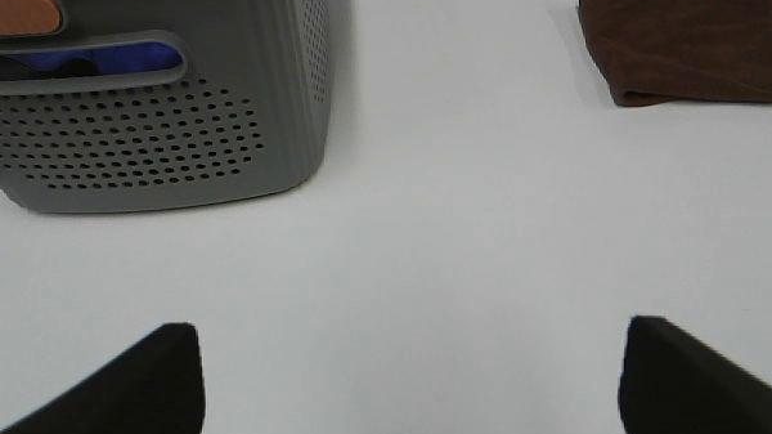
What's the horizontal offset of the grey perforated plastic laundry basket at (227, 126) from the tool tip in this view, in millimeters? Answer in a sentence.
The lateral shift required before the jaws line up with the grey perforated plastic laundry basket at (227, 126) is 112 mm left.
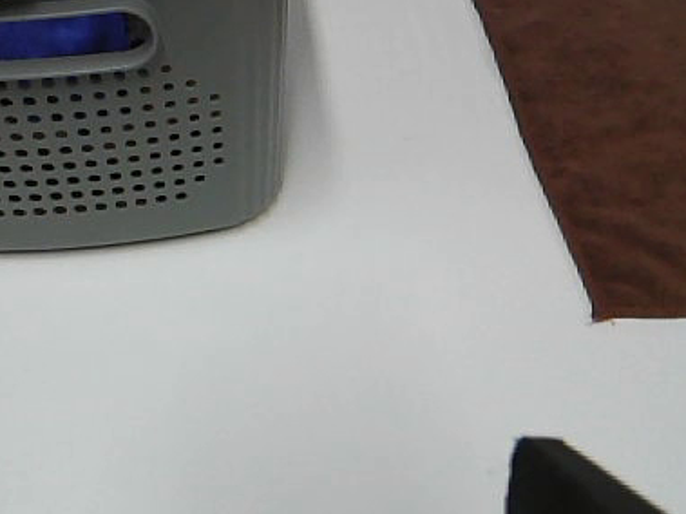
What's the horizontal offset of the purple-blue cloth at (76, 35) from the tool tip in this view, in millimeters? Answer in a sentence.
The lateral shift required before the jaws line up with the purple-blue cloth at (76, 35) is 66 mm left.
